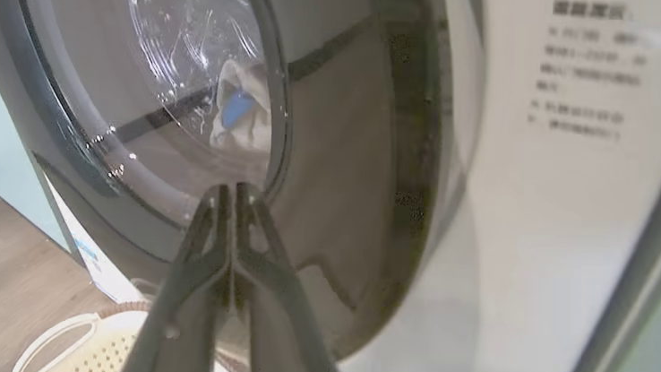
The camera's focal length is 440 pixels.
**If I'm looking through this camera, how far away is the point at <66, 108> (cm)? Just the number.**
38.6

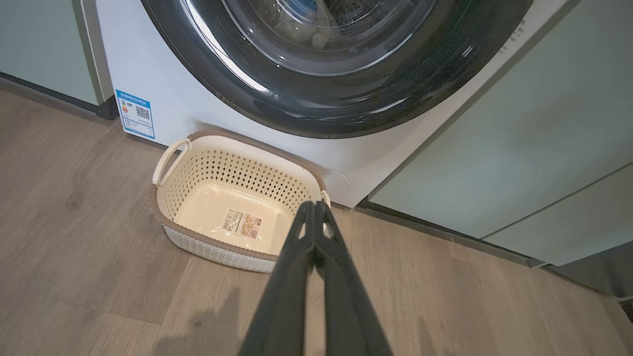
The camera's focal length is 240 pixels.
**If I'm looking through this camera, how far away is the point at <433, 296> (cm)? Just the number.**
65.0

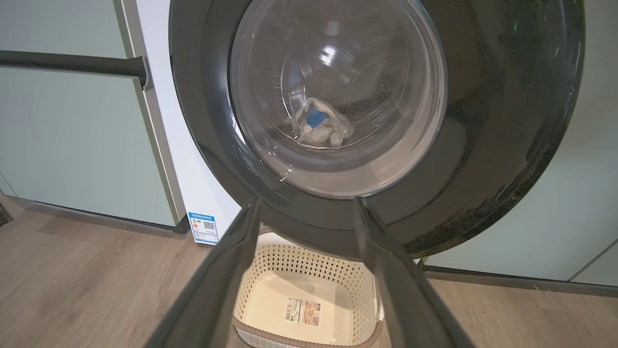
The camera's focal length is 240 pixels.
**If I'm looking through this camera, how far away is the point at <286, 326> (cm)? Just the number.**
52.6

